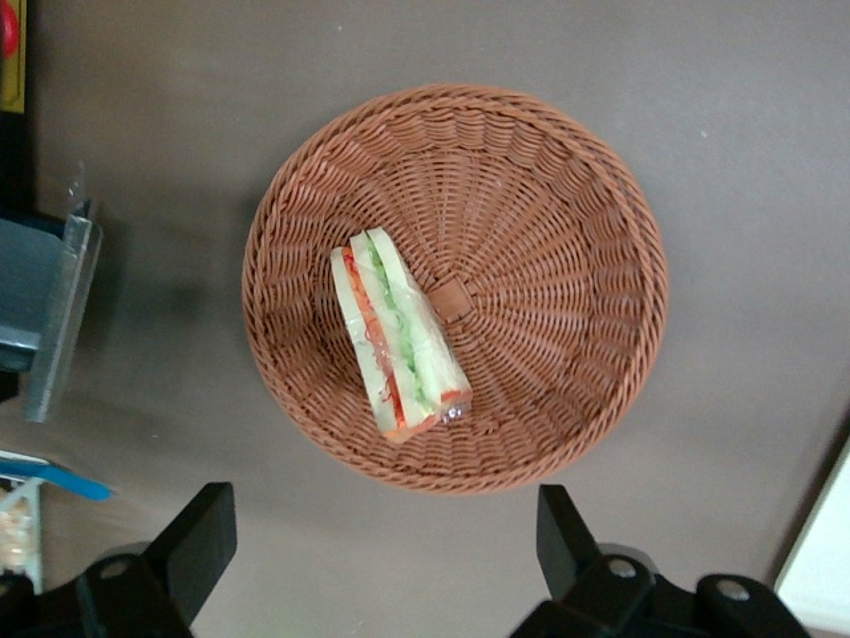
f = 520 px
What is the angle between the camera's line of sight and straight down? 17 deg.
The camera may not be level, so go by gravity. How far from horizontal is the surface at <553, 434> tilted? 63 deg.
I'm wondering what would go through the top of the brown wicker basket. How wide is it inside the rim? 273 mm.
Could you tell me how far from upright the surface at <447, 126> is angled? 29 deg.
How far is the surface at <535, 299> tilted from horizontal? 7 deg.
